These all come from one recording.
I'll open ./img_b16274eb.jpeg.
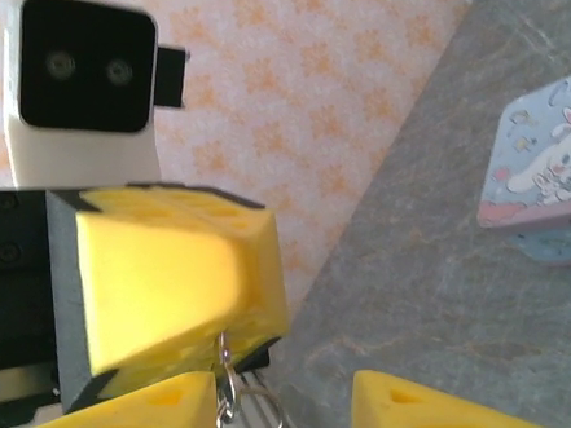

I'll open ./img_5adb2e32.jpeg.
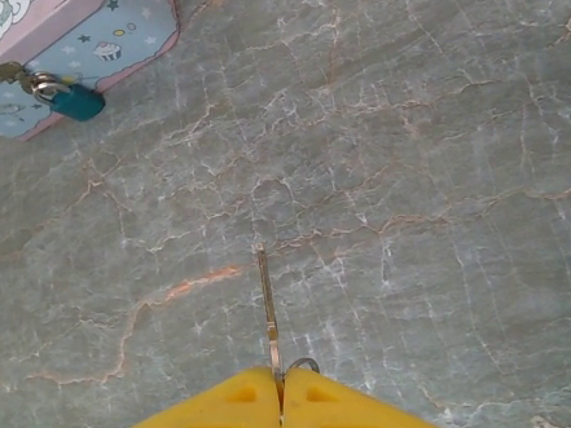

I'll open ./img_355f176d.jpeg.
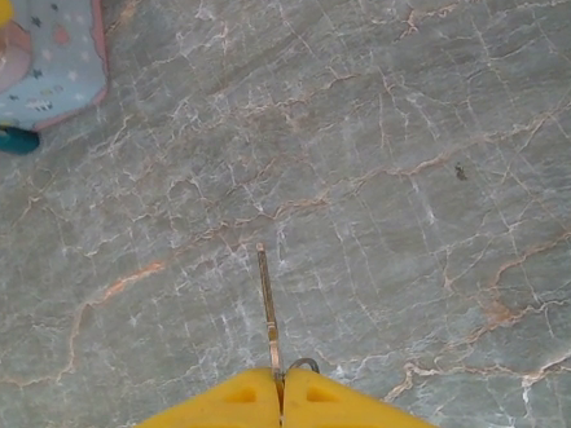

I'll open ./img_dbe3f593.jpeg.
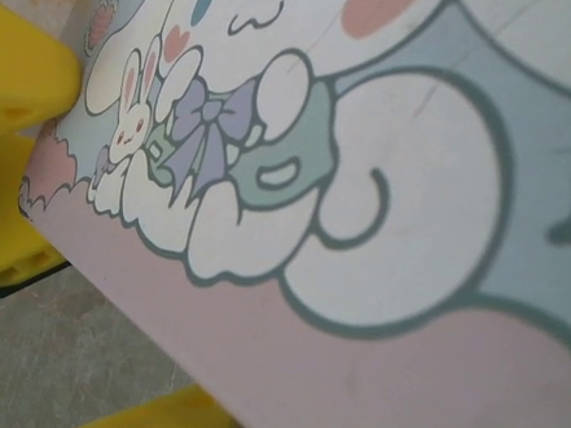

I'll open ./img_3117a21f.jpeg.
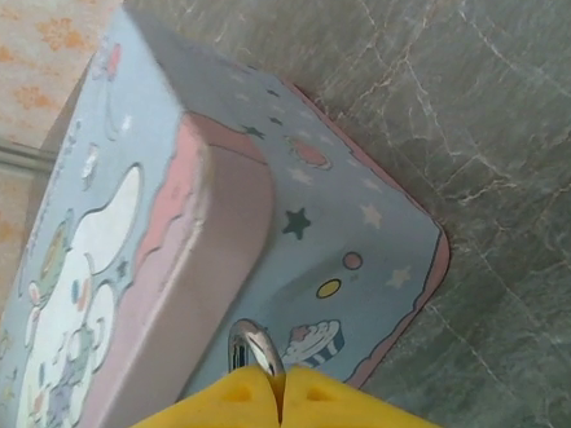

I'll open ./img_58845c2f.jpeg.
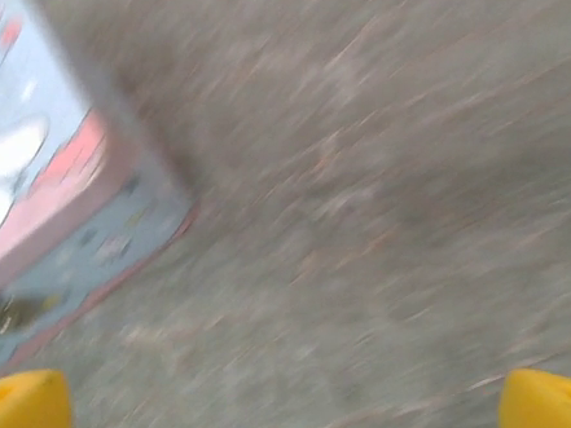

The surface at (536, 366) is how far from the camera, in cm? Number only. 18.7
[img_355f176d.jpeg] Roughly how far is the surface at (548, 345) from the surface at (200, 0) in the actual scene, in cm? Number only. 25.7
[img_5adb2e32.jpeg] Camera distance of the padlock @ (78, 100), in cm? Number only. 32.7
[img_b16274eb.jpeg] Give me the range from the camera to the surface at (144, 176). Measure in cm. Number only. 17.8
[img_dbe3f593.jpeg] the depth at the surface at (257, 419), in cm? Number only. 4.9
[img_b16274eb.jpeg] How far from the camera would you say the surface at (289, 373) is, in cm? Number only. 68.5
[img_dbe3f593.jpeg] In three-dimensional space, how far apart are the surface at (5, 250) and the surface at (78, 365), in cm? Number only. 10.3
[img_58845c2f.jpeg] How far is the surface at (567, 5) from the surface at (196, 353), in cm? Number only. 23.0
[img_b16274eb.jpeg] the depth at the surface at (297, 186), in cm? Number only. 78.8
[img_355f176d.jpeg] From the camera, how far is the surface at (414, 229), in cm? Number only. 23.0
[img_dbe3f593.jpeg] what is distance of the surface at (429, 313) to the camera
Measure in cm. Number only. 4.2
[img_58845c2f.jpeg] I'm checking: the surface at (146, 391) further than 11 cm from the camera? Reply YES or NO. YES
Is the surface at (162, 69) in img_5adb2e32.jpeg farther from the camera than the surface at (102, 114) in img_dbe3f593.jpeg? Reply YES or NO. YES
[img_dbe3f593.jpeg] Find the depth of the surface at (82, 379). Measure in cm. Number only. 23.8
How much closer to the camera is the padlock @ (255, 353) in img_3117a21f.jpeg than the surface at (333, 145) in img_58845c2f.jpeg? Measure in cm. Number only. 14.5
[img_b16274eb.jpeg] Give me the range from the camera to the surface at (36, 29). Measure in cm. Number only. 15.0
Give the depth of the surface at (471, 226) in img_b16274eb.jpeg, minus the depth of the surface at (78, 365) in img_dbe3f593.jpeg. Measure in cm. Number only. 27.5
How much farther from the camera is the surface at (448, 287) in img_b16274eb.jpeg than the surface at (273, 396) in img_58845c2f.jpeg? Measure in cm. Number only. 29.2
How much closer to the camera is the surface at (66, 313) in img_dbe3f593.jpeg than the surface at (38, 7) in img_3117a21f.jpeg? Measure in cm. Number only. 25.4
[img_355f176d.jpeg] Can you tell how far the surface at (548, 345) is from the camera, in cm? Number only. 20.1
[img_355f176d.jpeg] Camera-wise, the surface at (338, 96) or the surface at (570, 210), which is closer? surface at (570, 210)
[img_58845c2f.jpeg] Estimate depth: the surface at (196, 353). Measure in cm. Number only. 23.0
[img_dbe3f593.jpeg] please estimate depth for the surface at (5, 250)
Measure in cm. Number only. 16.4
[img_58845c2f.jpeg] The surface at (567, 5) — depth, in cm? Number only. 22.4
